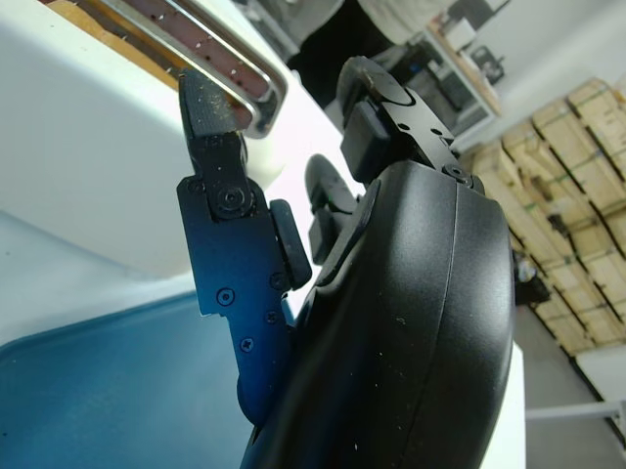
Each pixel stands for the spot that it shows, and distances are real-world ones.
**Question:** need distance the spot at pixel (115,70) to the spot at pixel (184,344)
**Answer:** 7.7 inches.

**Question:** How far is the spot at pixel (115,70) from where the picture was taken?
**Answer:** 4.8 inches.

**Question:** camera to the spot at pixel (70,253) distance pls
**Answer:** 8.7 inches.

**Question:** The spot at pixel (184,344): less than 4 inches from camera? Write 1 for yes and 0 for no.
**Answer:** 0

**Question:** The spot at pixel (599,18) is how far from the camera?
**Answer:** 93.3 inches.

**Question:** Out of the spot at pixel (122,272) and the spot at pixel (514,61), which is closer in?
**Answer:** The spot at pixel (122,272).

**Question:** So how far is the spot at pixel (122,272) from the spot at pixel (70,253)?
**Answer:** 1.5 inches.

